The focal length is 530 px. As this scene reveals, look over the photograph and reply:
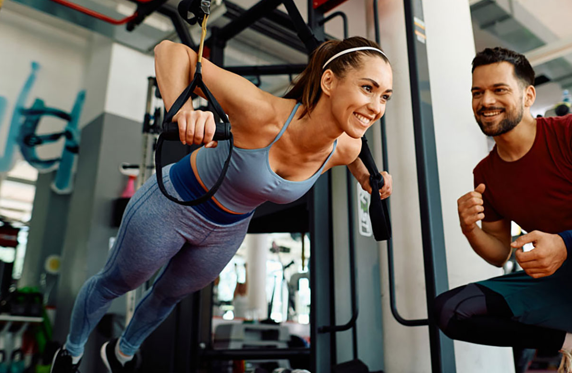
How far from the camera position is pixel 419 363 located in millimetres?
2424

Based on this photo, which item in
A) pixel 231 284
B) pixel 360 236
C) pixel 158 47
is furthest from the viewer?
pixel 231 284

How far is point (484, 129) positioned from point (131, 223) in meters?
1.12

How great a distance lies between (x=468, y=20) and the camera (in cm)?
288

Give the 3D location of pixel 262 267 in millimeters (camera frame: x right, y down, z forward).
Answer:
(-366, 1263, 8450)

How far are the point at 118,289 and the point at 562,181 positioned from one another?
1439mm

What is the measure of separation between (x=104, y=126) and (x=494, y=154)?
4.75m

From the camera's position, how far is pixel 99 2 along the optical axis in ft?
18.4

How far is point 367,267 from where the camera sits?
4386 mm

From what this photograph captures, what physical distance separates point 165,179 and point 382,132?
121cm

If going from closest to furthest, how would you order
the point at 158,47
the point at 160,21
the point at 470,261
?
1. the point at 158,47
2. the point at 470,261
3. the point at 160,21

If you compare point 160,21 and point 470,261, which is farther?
point 160,21

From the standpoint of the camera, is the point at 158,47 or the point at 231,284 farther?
the point at 231,284

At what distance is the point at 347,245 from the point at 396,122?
5.06 feet

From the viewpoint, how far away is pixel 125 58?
6.01 metres

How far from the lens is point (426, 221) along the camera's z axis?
79.8 inches

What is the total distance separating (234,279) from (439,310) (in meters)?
6.71

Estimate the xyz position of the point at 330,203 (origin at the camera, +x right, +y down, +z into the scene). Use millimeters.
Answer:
(250, 93, 2967)

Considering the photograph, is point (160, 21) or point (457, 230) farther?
point (160, 21)

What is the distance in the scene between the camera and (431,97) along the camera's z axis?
240 centimetres

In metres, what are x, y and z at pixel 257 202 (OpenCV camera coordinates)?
(-0.08, 0.05, 1.55)

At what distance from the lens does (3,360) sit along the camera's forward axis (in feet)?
16.0

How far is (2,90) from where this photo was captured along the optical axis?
18.4ft
